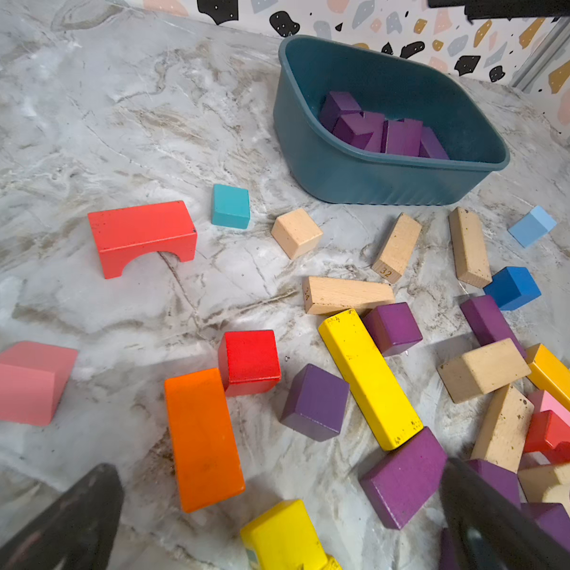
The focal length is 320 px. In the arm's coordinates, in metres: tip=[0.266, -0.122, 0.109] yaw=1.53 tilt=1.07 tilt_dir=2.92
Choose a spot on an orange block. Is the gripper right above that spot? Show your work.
Orange block: pixel (208, 468)
Going straight down, the gripper lands at: (238, 490)
Error right in the picture ≈ -0.015 m
Error up in the picture ≈ 0.007 m
Picture right, in the arm's axes = (cos(yaw), sin(yaw)) = (cos(1.53), sin(1.53)) = (0.041, 0.999)
Picture up, in the arm's axes = (-sin(yaw), cos(yaw)) = (-0.999, 0.041)
Move = error right × picture right + error up × picture up = -0.015 × (0.041, 0.999) + 0.007 × (-0.999, 0.041) = (-0.008, -0.015) m
New position = tip + move = (0.266, -0.122) + (-0.008, -0.015) = (0.258, -0.137) m
Length of the move = √((-0.008)² + (-0.015)²) = 0.017 m
Lined up (within 0.02 m)? 0.017 < 0.02, so yes
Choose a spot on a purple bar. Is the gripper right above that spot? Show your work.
Purple bar: pixel (402, 481)
Going straight down, the gripper lands at: (238, 490)
Error right in the picture ≈ 0.100 m
Error up in the picture ≈ 0.006 m
Picture right, in the arm's axes = (cos(yaw), sin(yaw)) = (cos(1.53), sin(1.53)) = (0.041, 0.999)
Picture up, in the arm's axes = (-sin(yaw), cos(yaw)) = (-0.999, 0.041)
Move = error right × picture right + error up × picture up = 0.100 × (0.041, 0.999) + 0.006 × (-0.999, 0.041) = (-0.002, 0.100) m
New position = tip + move = (0.266, -0.122) + (-0.002, 0.100) = (0.264, -0.022) m
Length of the move = √((-0.002)² + 0.100²) = 0.100 m
Lined up (within 0.02 m)? 0.100 ≥ 0.02, so no
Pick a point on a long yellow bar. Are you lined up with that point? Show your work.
Long yellow bar: pixel (550, 376)
Going straight down, the gripper lands at: (238, 490)
Error right in the picture ≈ 0.263 m
Error up in the picture ≈ 0.082 m
Picture right, in the arm's axes = (cos(yaw), sin(yaw)) = (cos(1.53), sin(1.53)) = (0.041, 0.999)
Picture up, in the arm's axes = (-sin(yaw), cos(yaw)) = (-0.999, 0.041)
Move = error right × picture right + error up × picture up = 0.263 × (0.041, 0.999) + 0.082 × (-0.999, 0.041) = (-0.071, 0.266) m
New position = tip + move = (0.266, -0.122) + (-0.071, 0.266) = (0.195, 0.144) m
Length of the move = √((-0.071)² + 0.266²) = 0.275 m
Lined up (within 0.02 m)? 0.275 ≥ 0.02, so no
